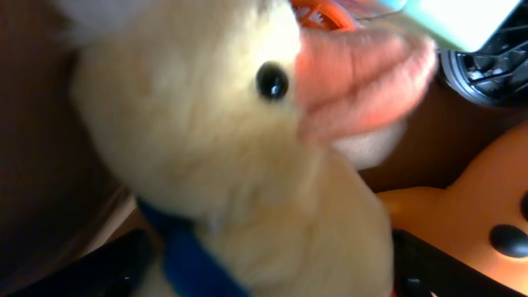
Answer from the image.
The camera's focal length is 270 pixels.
<question>how far is the yellow toy animal near (219, 94) off the gripper centerline, left or right? Round it. Use a full sentence.</question>
<answer>The left-right offset of the yellow toy animal near (219, 94) with respect to the end effector is 0.01 meters left.</answer>
<question>In its own camera frame, must the tool tip rise or drop to point straight at the yellow toy animal near (219, 94)? Use a full sentence.</question>
<answer>In the camera picture, the jaws need to travel toward the yellow toy animal near (219, 94) by going up.</answer>
